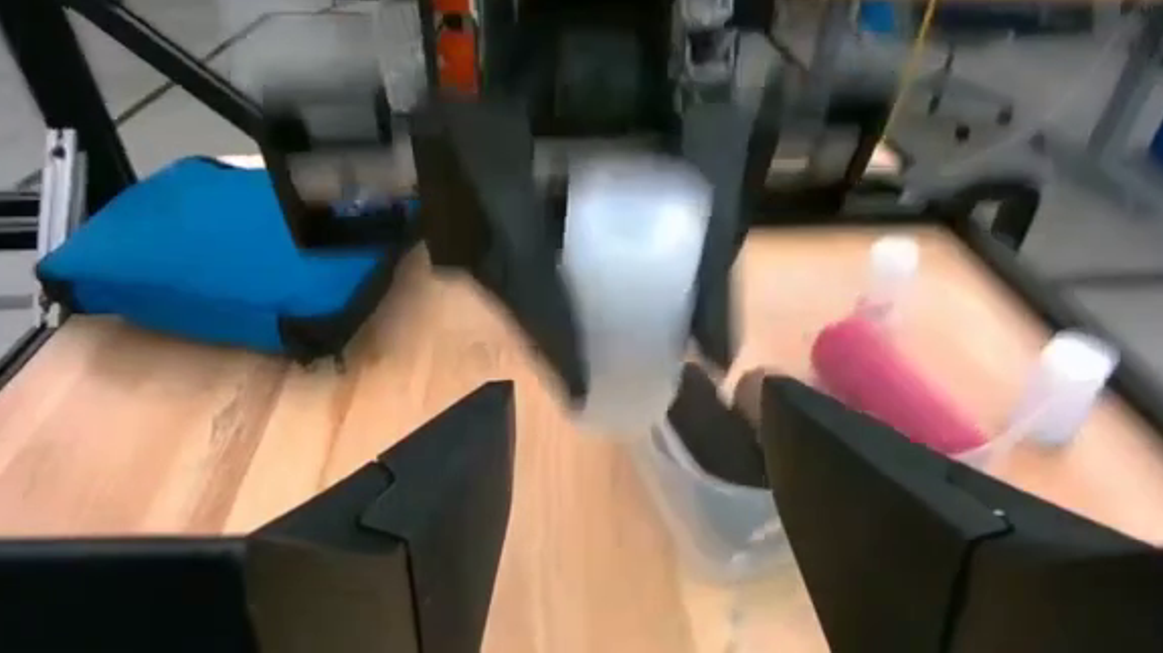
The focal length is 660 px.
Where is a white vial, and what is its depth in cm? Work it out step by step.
Position in the image: (1077, 360)
Endpoints: (1033, 440), (1091, 336)
Apparent span = sqrt((1091 - 1033)^2 + (440 - 336)^2) = 119 px
Physical span: about 6.8 cm
Distance from the camera = focal length * physical span / apparent span = 660 * 6.8 / 119 = 37.7 cm
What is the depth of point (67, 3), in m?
0.440
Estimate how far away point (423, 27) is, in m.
2.379
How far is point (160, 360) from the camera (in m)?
0.435
